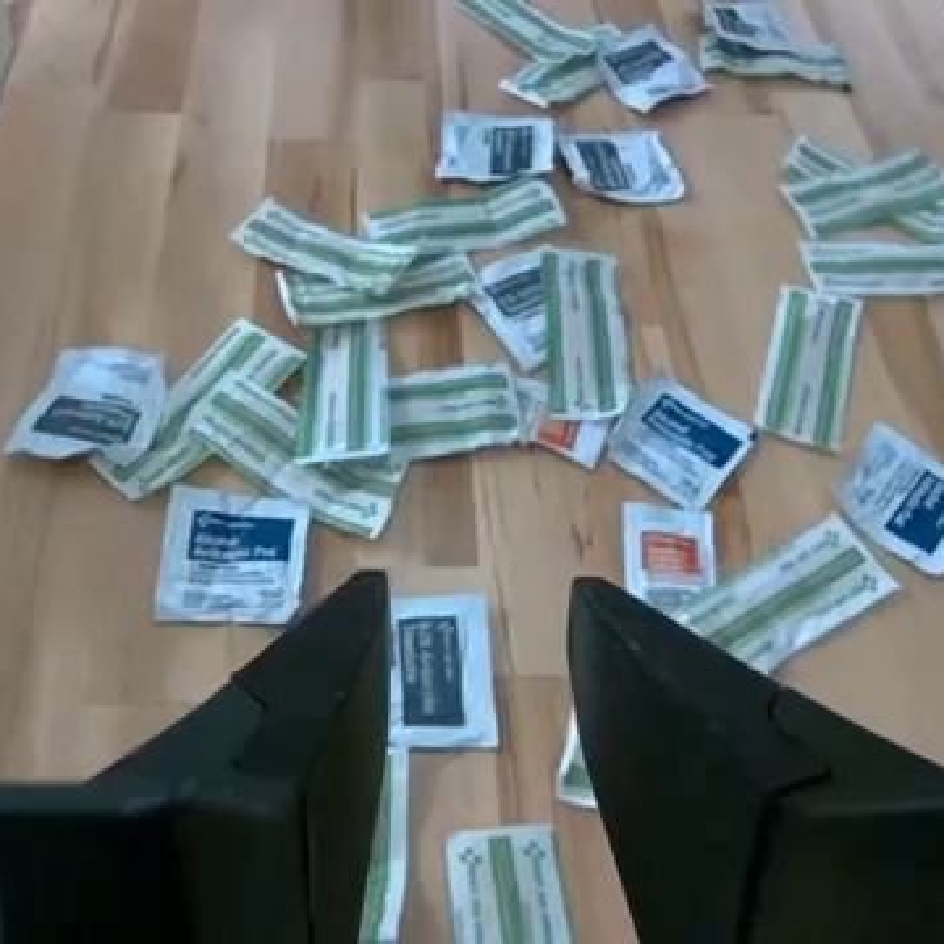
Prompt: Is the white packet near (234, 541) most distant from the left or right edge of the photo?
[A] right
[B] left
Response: A

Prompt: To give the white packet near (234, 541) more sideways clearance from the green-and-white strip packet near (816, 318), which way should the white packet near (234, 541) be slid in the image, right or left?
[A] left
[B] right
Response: A

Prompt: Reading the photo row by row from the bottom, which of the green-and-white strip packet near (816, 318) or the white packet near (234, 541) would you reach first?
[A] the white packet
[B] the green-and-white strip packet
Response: A

